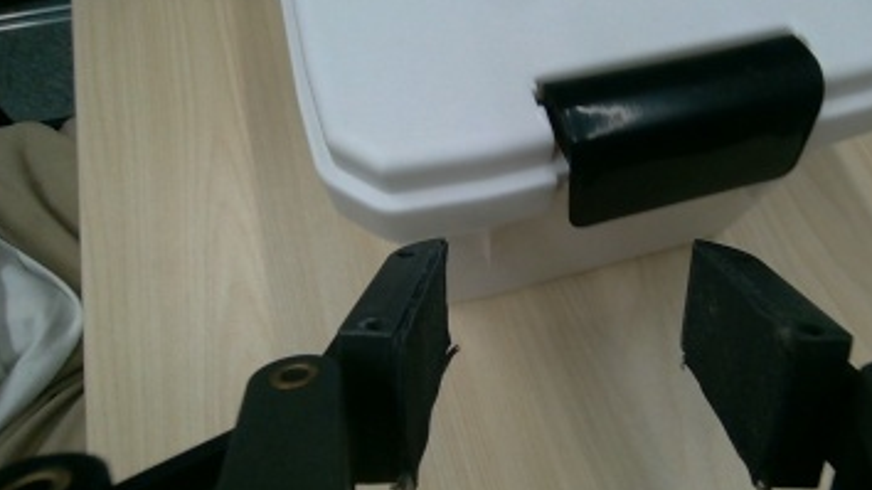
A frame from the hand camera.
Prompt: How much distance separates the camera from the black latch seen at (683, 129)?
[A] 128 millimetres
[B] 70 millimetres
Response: A

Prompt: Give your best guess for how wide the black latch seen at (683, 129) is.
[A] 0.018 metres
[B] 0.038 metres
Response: B

